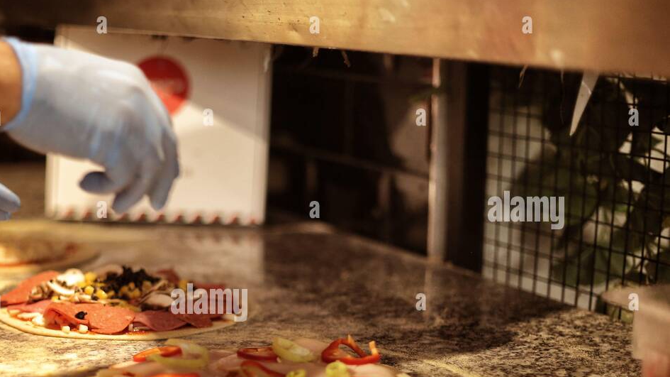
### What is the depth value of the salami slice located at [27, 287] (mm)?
1706 mm

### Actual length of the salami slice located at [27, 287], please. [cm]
7.2 cm

